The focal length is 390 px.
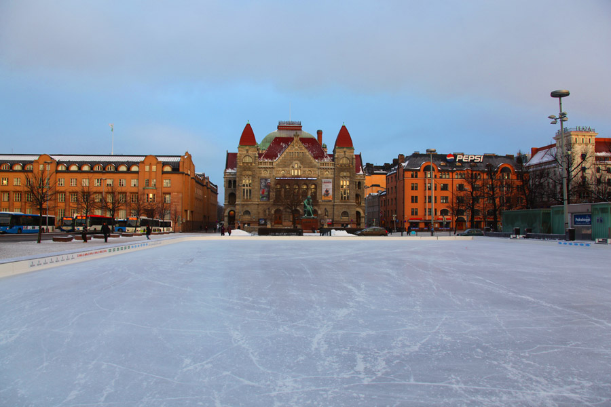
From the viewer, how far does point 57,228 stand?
69.2 metres

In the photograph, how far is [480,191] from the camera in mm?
58250

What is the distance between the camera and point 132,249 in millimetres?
24203

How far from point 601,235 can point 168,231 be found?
60.0 metres

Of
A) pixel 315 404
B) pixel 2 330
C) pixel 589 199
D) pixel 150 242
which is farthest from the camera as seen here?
pixel 589 199

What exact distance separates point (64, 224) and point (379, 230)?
172 feet

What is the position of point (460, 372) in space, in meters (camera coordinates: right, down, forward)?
(1.88, 2.05, 4.78)

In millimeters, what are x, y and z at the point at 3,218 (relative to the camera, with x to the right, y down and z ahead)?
(-36313, 1752, 47312)

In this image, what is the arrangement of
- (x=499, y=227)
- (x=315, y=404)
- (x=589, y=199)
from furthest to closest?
(x=499, y=227)
(x=589, y=199)
(x=315, y=404)

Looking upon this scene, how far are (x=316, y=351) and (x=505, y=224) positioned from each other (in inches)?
1526

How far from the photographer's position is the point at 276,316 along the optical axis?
7.45m

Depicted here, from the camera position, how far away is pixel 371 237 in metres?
41.5

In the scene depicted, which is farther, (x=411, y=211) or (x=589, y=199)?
(x=411, y=211)

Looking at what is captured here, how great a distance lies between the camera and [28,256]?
14062mm

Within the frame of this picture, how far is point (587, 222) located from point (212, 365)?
32242 millimetres

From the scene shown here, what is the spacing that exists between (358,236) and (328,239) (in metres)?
6.00

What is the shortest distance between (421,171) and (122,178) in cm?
6025

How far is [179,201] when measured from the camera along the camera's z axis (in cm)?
7894

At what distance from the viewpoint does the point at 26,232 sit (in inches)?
2002

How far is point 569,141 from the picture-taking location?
230 feet

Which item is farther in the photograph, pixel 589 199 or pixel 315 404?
pixel 589 199

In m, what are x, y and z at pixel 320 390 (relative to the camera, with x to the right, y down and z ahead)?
(0.16, 2.05, 4.32)

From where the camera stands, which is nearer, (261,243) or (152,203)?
(261,243)
